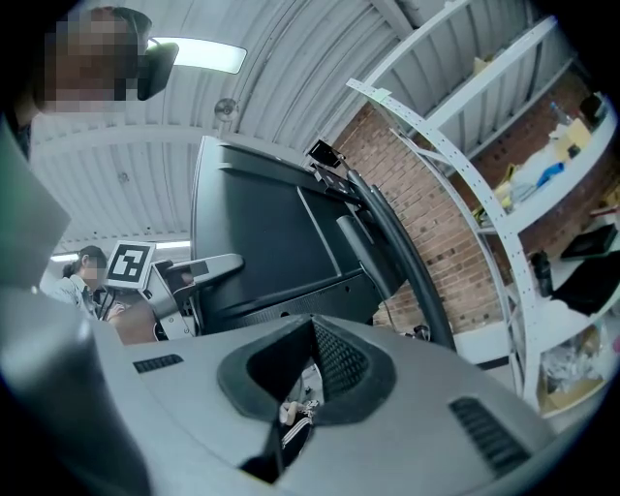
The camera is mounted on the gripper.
Point (183, 168) vs point (381, 170): is the first one farther from the camera? Answer yes or no. Answer: Yes.
Point (407, 296) vs point (182, 287): is the first one farther from the camera? Answer yes or no. Answer: Yes.
Point (352, 138) vs point (183, 238): is the first one farther from the camera? Answer yes or no. Answer: No.
please estimate depth for point (425, 133) Answer: Approx. 36.3 centimeters.
How far would I have to move to get from point (183, 168) to point (381, 170) in a straight line? Answer: Approx. 223.0 centimeters.
